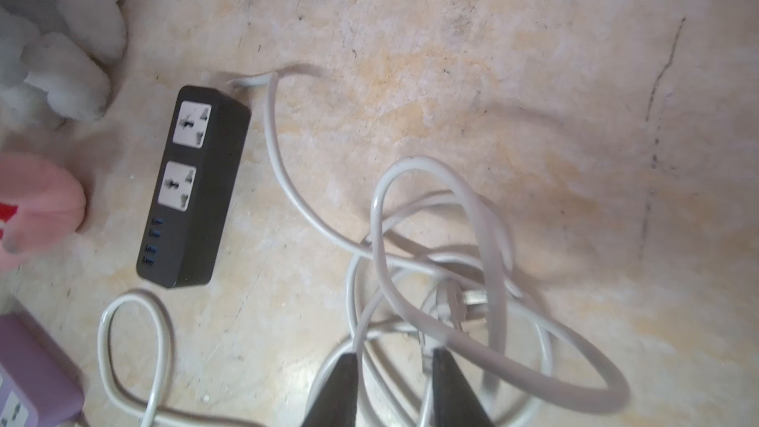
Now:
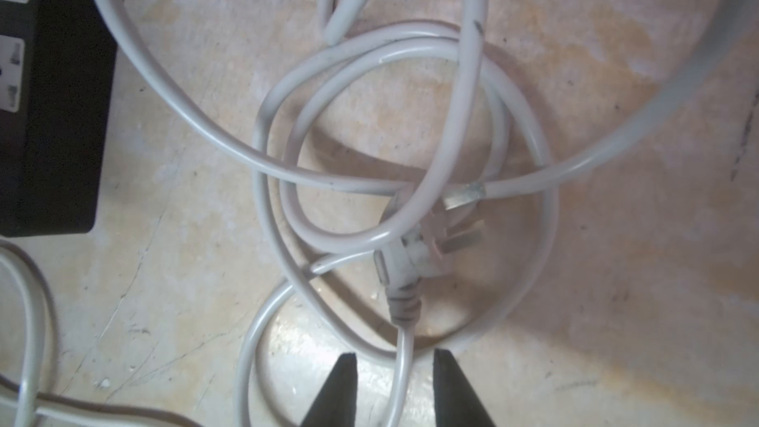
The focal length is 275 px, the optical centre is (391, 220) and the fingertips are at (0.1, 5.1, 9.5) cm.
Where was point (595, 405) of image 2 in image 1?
[564, 418]
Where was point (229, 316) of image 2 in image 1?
[303, 347]
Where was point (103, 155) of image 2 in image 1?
[222, 231]
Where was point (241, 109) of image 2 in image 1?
[319, 205]
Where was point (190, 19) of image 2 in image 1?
[288, 148]
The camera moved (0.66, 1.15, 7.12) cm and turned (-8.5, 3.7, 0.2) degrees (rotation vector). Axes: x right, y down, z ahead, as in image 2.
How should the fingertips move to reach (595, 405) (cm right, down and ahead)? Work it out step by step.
Match in image 1: (564, 418)
Lens distortion: small
Without the rotation = (564, 418) rotated by (8.5, -3.7, -0.2) degrees = (527, 356)
Shift in x = 527 - 595 = -68 px
Pixels from centre = 527 - 391 = 136 px
Depth = (focal length × move right - pixels from centre × move ahead) / shift = (275 × 0.66 - 136 × 7.12) / (-68) = (181.5 - 968.32) / (-68) = -786.82 / (-68) = 11.6 cm
Right of the camera ≈ 8.6 cm
Down from the camera ≈ 7.3 cm
From the fingertips = (right, down, depth) - fingertips = (8.6, 7.3, 11.6) - (0.1, 5.1, 9.5) = (8.5, 2.2, 2.1) cm
If I closed now, would that point be between the fingertips? no
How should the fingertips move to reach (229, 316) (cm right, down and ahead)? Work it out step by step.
Match in image 1: (303, 347)
Lens distortion: small
Without the rotation = (303, 347) rotated by (8.5, -3.7, -0.2) degrees = (289, 303)
Shift in x = 289 - 229 = 60 px
Pixels from centre = 289 - 391 = -102 px
Depth = (focal length × move right - pixels from centre × move ahead) / shift = (275 × 0.66 - (-102) × 7.12) / 60 = (181.5 - (-726.24)) / 60 = 907.74 / 60 = 15.1 cm
Right of the camera ≈ -8.9 cm
Down from the camera ≈ 4.9 cm
From the fingertips = (right, down, depth) - fingertips = (-8.9, 4.9, 15.1) - (0.1, 5.1, 9.5) = (-9.0, -0.2, 5.6) cm
If I closed now, would that point be between the fingertips? no
